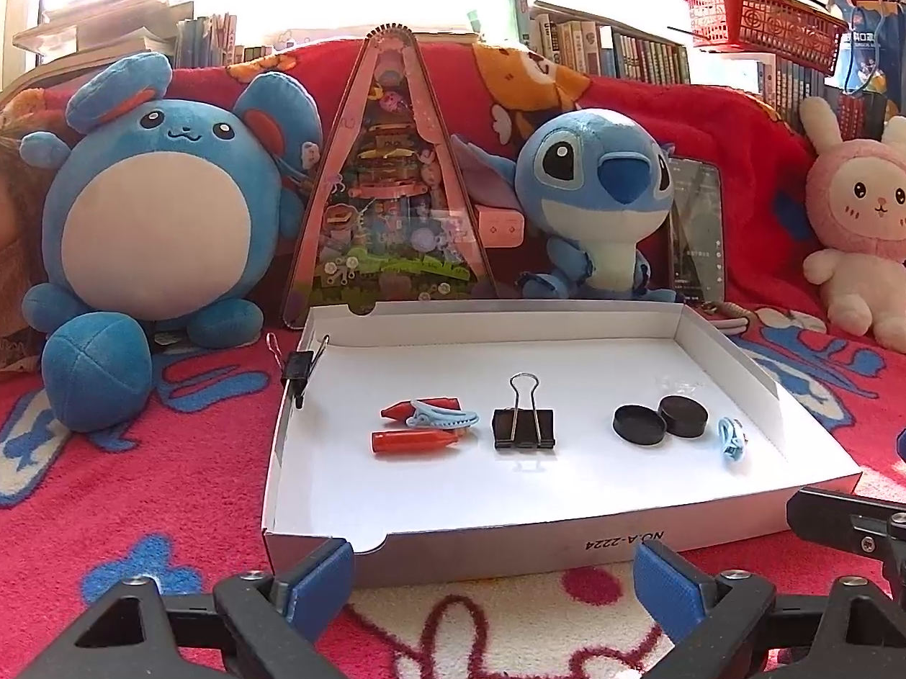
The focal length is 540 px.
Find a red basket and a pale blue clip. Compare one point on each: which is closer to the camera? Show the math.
Red basket: at (734, 16), depth ≈ 47.0 cm
Pale blue clip: at (426, 415), depth ≈ 29.1 cm
Comparison: 29.1 < 47.0
Closer to the camera: pale blue clip
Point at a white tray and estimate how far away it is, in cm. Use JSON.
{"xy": [470, 510], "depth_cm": 25.4}
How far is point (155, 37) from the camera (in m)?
0.337
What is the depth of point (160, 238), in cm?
30.3
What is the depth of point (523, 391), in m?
0.348
